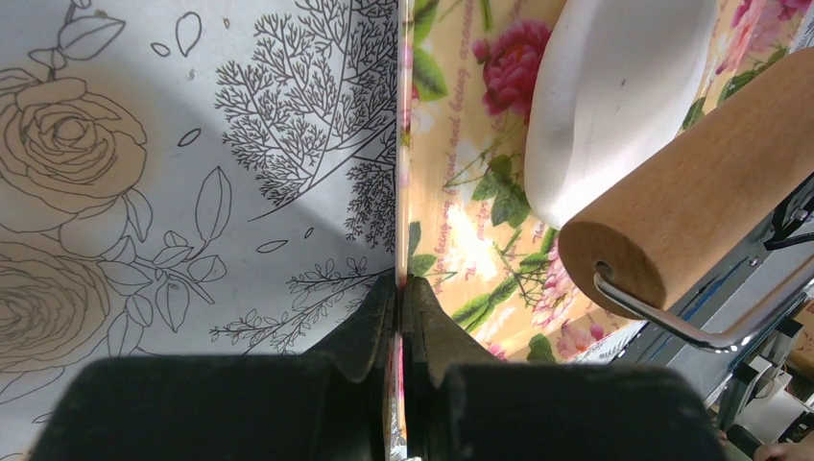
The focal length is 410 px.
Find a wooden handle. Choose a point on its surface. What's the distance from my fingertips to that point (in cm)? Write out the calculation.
Where the fingertips would meet: pixel (403, 287), depth ~ 14.9 cm
Wooden handle: pixel (674, 216), depth ~ 9.2 cm
Ahead = object depth - fingertip depth = 9.2 - 14.9 = -5.7 cm
Right of the fingertips ~ 6.2 cm
Down from the fingertips ~ -2.3 cm
Straight-line distance = sqrt(ahead**2 + right**2 + down**2) = sqrt((-5.7)**2 + 6.2**2 + (-2.3)**2) = 8.7 cm
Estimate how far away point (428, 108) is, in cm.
12.1
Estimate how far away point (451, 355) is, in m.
0.078
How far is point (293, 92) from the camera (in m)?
0.102
